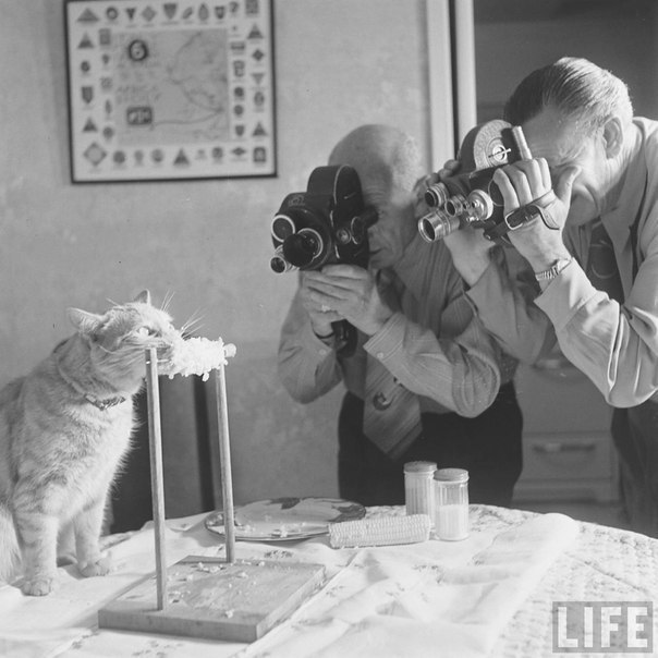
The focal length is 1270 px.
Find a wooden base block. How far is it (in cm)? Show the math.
Pixel: (216, 599)
Opposite edges: (98, 617), (320, 584)
Apparent span = √((320 - 98)² + (617 - 584)²) = 224 px
Real span ≈ 30.5 cm
Distance = focal length · real span / apparent span = 1270 · 30.5 / 224 = 172.9 cm
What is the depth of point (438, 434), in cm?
248.6
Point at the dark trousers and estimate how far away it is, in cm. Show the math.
Pixel: (440, 448)
Opposite edges: (340, 463), (519, 443)
Apparent span = √((519 - 340)² + (463 - 443)²) = 180 px
Real span ≈ 36.0 cm
Distance = focal length · real span / apparent span = 1270 · 36.0 / 180 = 254.0 cm
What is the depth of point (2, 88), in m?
2.769
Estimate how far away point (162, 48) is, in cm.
273.1
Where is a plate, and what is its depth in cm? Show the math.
Pixel: (285, 518)
Opposite edges: (206, 526), (365, 510)
Apparent span = √((365 - 206)² + (526 - 510)²) = 160 px
Real span ≈ 26.4 cm
Distance = focal length · real span / apparent span = 1270 · 26.4 / 160 = 209.6 cm
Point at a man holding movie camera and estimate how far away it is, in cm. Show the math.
Pixel: (397, 344)
Opposite edges: (338, 145), (475, 501)
Apparent span = √((475 - 338)² + (501 - 145)²) = 381 px
Real span ≈ 71.6 cm
Distance = focal length · real span / apparent span = 1270 · 71.6 / 381 = 238.7 cm
